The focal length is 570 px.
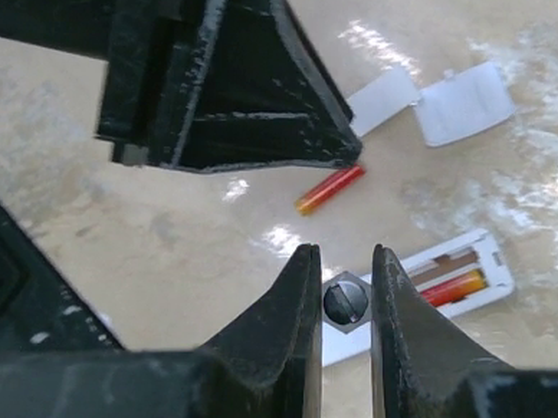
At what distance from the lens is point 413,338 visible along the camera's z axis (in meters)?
0.088

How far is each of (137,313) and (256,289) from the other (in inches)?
3.21

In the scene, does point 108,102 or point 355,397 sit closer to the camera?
point 108,102

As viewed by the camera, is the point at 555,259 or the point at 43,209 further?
the point at 43,209

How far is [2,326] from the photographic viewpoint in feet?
1.302

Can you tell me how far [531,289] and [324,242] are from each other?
11.3 cm

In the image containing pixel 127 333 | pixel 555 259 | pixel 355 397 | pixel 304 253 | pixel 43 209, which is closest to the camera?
pixel 304 253

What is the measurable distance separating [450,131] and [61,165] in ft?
0.844

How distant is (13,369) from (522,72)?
0.295m

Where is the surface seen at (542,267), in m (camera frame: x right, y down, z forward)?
(0.132, 0.030, 0.270)

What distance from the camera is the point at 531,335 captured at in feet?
0.884

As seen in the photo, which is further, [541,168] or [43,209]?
[43,209]

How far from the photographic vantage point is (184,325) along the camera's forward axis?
1.142 ft

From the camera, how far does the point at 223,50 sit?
18.2 centimetres

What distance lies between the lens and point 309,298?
11.0 cm

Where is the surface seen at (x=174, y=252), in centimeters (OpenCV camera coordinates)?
(-6.2, 2.6, 35.5)

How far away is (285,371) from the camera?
0.246 feet

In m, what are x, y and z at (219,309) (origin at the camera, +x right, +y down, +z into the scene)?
(-0.034, 0.059, 0.340)

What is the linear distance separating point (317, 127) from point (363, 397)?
0.527 ft

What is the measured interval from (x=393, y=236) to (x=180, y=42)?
0.570 feet

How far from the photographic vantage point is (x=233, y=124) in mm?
203

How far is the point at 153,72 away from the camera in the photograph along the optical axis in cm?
17.5

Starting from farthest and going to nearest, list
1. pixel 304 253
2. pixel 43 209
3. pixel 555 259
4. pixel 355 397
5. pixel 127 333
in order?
1. pixel 43 209
2. pixel 127 333
3. pixel 355 397
4. pixel 555 259
5. pixel 304 253
